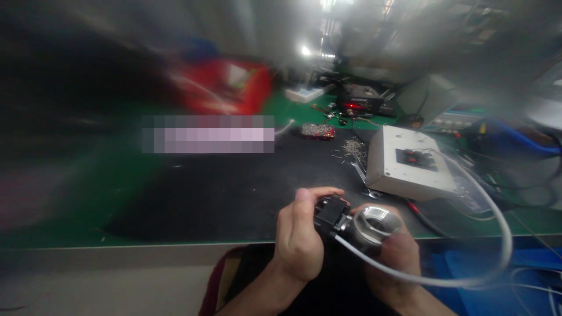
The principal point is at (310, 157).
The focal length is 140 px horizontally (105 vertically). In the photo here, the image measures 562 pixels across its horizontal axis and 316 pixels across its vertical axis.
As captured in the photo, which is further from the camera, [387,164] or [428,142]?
[428,142]

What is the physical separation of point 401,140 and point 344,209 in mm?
248

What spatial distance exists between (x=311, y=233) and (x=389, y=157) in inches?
8.64

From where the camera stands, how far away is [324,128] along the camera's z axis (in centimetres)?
39.3

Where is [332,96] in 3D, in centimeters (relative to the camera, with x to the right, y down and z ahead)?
(8.6, -32.2, 54.5)

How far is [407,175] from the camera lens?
9.07 inches

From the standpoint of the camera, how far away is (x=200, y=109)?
36.7 cm

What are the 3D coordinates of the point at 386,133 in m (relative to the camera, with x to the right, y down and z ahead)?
(0.174, -0.074, 0.315)

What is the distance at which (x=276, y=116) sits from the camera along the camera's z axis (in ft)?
1.424

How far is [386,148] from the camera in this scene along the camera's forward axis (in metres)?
0.277

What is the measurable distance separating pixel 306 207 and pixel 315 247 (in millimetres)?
47

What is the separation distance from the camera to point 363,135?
419 mm

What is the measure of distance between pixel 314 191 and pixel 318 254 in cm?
8.2

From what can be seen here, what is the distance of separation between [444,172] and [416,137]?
0.120 meters

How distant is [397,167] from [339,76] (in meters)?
0.752

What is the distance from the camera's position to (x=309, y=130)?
37.9cm

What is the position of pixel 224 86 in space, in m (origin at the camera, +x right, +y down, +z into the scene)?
(-0.256, -0.282, 0.406)

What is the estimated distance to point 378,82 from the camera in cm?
71.0

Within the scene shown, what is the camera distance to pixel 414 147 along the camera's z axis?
290 millimetres
